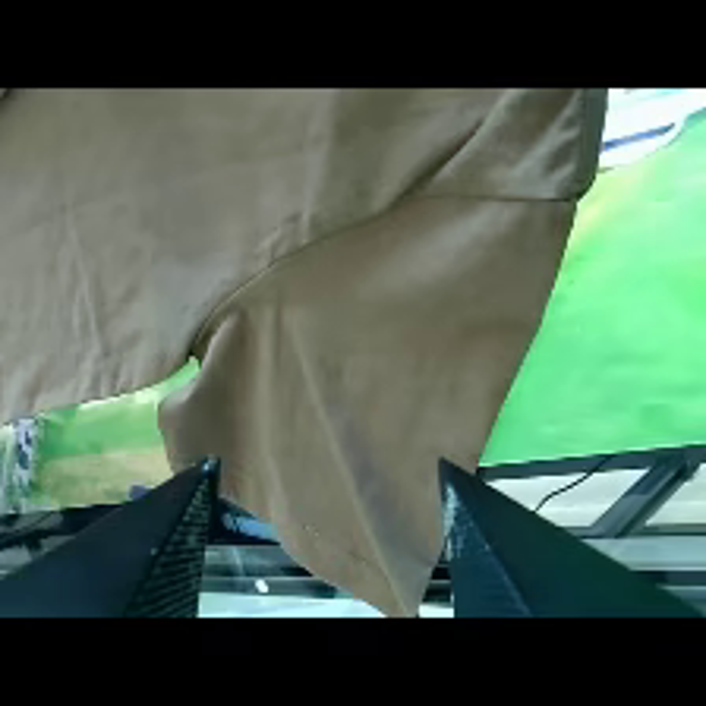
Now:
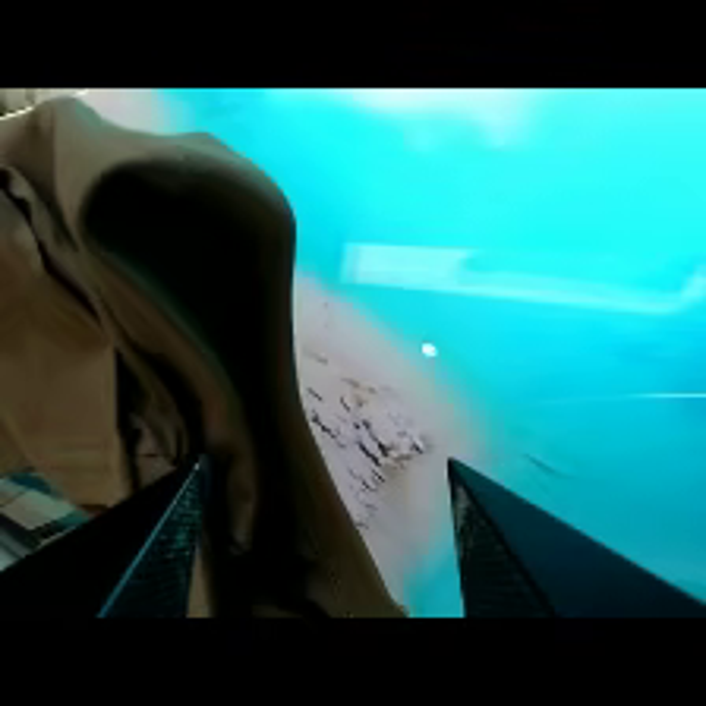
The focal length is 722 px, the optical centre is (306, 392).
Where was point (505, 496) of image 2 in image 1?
on the gripper
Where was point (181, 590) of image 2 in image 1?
on the gripper
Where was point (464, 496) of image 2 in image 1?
on the gripper
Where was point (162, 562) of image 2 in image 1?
on the gripper
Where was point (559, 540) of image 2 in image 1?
on the gripper
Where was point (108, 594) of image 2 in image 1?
on the gripper
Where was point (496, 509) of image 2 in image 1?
on the gripper
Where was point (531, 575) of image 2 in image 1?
on the gripper
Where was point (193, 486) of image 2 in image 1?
on the gripper
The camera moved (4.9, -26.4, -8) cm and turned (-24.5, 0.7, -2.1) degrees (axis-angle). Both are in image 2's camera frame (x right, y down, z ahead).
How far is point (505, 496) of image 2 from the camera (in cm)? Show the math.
Match in image 1: it moves with the camera, so can't triangulate
Estimated depth ≈ 14.7 cm
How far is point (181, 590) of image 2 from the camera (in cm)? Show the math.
Match in image 1: it moves with the camera, so can't triangulate
Estimated depth ≈ 14.6 cm
